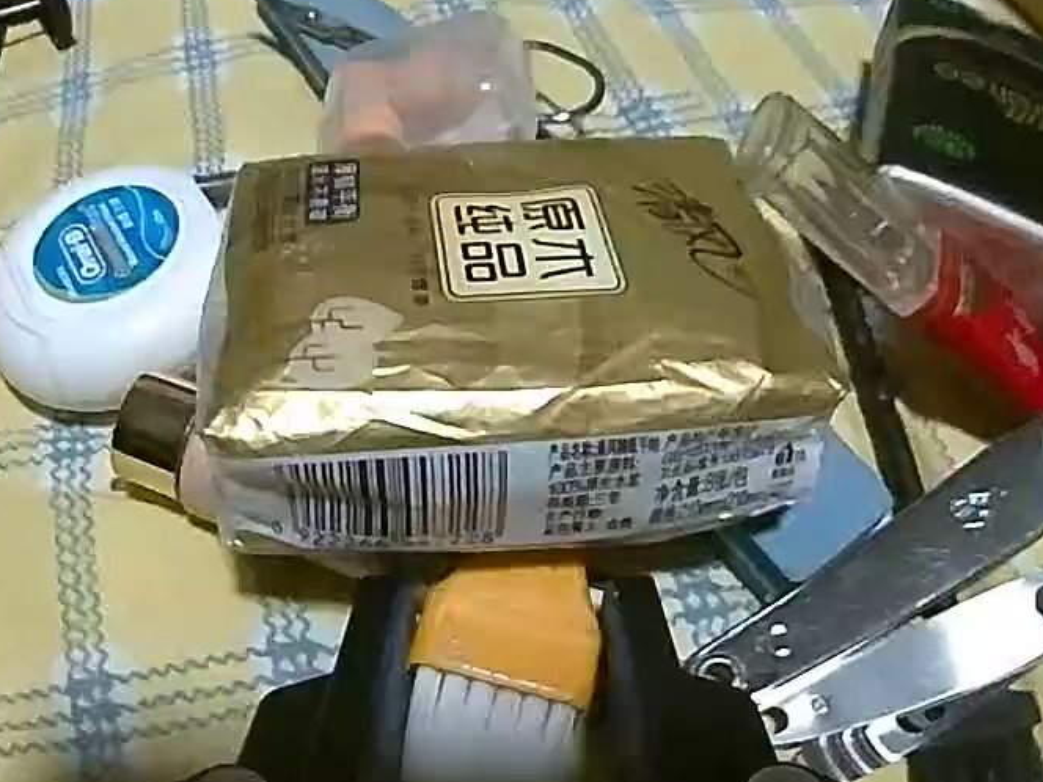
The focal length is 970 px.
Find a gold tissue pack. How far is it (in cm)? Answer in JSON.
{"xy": [511, 324], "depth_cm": 11.0}
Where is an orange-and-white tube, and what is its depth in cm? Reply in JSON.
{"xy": [501, 685], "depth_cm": 10.5}
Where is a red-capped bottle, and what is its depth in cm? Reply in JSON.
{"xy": [918, 259], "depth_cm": 14.0}
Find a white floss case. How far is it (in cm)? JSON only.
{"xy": [102, 281], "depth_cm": 14.0}
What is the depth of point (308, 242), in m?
0.117
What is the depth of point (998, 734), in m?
0.117
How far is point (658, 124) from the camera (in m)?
0.187
